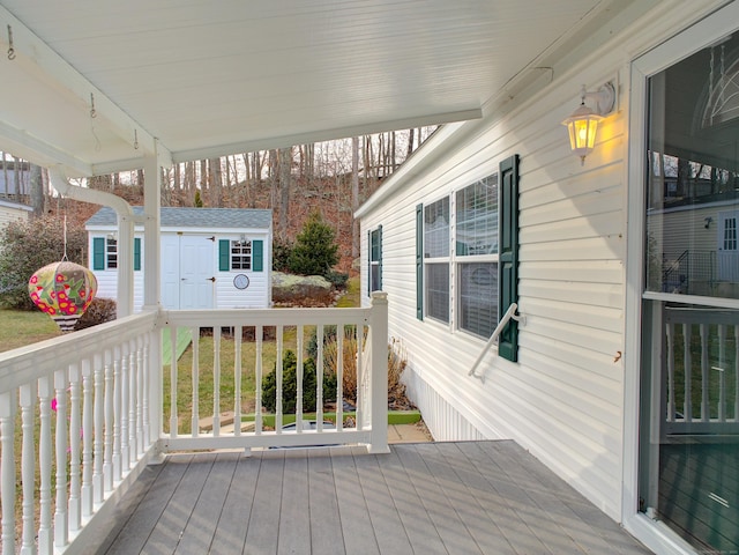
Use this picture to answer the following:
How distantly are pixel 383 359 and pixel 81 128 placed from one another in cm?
255

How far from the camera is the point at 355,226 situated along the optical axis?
21500mm

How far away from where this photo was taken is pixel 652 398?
2127 millimetres

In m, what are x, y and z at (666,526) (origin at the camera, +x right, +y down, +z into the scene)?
(1.29, 1.08, 2.05)

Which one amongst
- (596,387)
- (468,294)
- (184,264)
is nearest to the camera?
(596,387)

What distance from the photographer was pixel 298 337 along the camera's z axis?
3.36 metres

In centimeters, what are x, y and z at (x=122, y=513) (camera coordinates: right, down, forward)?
(-125, 119, 240)

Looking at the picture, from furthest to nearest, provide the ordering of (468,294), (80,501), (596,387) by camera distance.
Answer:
(468,294)
(596,387)
(80,501)

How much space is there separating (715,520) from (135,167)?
166 inches

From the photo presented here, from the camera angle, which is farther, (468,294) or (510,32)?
(468,294)

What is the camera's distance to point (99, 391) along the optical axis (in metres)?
2.28

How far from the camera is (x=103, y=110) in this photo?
8.60ft

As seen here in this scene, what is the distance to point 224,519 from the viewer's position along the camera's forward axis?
2.35 m

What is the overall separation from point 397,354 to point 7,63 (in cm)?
643

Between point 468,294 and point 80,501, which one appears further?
point 468,294

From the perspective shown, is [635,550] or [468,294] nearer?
[635,550]

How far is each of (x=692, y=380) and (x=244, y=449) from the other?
8.66ft

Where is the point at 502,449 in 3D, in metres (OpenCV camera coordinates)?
(0.95, 1.22, 3.37)

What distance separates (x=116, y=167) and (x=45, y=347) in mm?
2646

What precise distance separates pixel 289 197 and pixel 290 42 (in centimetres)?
2089

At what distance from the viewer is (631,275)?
7.40ft

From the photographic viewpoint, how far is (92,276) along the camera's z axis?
381 cm

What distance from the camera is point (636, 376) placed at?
2.21 metres
